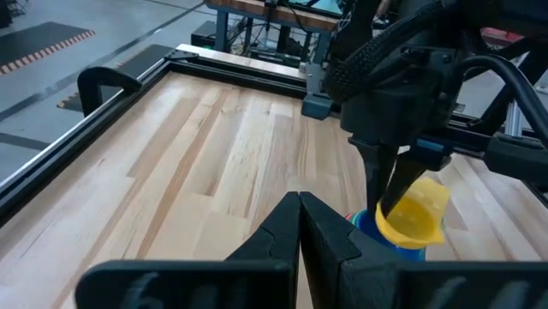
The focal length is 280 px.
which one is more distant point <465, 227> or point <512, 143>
point <465, 227>
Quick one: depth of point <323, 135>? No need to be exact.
518 millimeters
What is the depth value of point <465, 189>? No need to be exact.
470 millimeters
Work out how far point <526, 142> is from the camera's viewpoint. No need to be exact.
167 millimeters
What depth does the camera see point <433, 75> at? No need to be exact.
182 millimeters
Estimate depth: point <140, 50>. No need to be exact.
2785 millimeters
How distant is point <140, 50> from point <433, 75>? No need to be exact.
3159 millimeters
